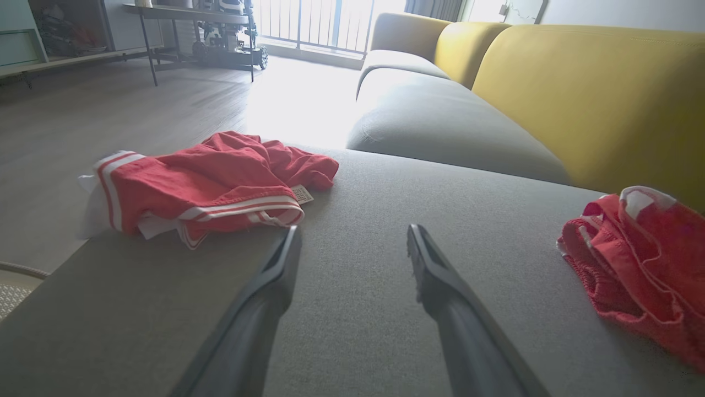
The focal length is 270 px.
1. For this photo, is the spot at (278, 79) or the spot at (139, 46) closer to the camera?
the spot at (139, 46)
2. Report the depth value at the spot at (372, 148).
approx. 649 mm
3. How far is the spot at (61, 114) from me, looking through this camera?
approx. 1264 mm
